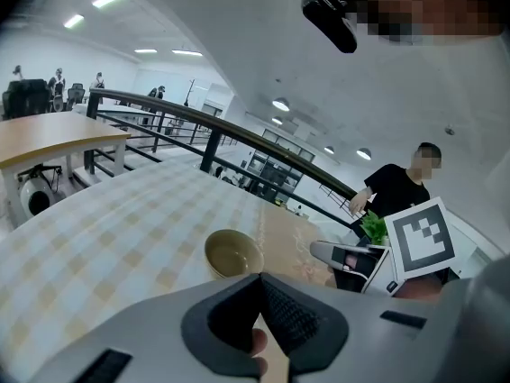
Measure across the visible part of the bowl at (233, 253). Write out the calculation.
True size ≈ 11.1 cm
Edge pixels: (206, 256), (257, 248)
Apparent size = √((257 - 206)² + (256 - 248)²) = 52 px
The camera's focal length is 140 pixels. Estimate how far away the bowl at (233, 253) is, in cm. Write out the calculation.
Depth = focal length · true size / apparent size = 140 · 11.1 / 52 = 29.9 cm
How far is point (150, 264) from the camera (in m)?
0.205
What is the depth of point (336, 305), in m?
0.056
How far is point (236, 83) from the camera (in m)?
3.031
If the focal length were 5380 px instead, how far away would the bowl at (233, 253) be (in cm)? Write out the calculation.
Depth = focal length · true size / apparent size = 5380 · 11.1 / 52 = 1148.4 cm
